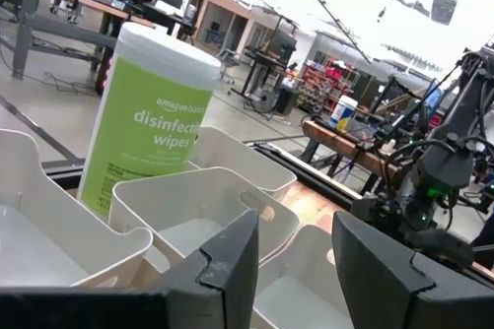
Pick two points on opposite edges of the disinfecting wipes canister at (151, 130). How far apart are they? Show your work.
Physical span ≈ 10.1 cm
Edge pixels: (97, 114), (193, 143)
Span in the image = √((193 - 97)² + (143 - 114)²) = 100 px
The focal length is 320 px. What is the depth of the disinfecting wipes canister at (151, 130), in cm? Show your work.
Distance from the camera = focal length · physical span / span in the image = 320 · 10.1 / 100 = 32.3 cm
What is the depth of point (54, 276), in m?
0.27
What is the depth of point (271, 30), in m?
4.93
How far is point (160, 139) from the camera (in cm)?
32.5
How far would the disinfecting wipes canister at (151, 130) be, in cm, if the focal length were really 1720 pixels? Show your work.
Distance from the camera = focal length · physical span / span in the image = 1720 · 10.1 / 100 = 173.7 cm
